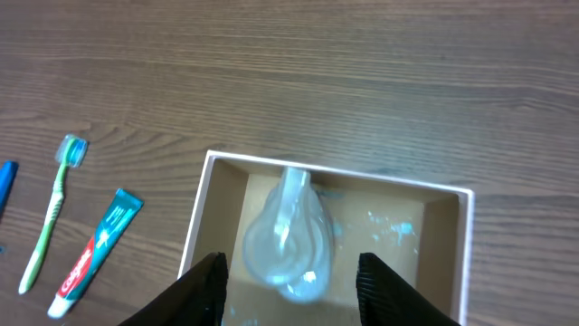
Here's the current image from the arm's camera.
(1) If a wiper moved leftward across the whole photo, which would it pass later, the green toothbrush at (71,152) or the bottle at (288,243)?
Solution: the green toothbrush
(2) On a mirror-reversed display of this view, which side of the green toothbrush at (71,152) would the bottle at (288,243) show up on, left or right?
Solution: left
